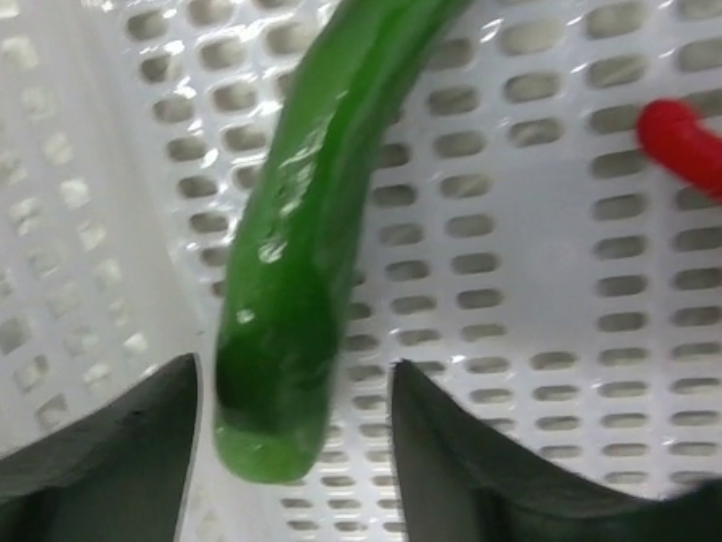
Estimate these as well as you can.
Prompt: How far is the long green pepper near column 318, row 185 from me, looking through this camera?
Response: It's roughly 4.9 inches from the lens.

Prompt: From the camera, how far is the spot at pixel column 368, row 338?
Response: 6.6 inches, roughly.

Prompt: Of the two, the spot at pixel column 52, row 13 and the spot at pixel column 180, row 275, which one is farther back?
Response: The spot at pixel column 180, row 275 is deeper.

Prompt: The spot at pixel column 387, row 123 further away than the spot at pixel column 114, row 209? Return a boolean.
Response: false

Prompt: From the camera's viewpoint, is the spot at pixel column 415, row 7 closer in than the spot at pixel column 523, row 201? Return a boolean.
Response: true

